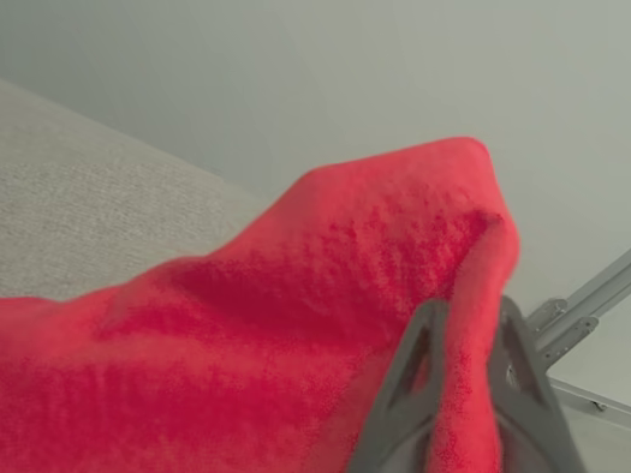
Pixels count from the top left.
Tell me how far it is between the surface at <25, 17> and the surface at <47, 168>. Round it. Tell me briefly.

Best guess: 36 centimetres.

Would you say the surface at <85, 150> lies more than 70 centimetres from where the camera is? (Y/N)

N

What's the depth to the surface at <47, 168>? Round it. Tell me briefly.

Roughly 32 centimetres.

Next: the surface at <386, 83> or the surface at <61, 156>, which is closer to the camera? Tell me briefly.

The surface at <61, 156>, it seems.

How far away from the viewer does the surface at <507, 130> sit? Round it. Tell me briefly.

66 centimetres, roughly.

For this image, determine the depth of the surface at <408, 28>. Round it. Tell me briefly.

Approximately 59 centimetres.

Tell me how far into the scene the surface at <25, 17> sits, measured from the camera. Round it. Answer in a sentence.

It's about 61 centimetres away.

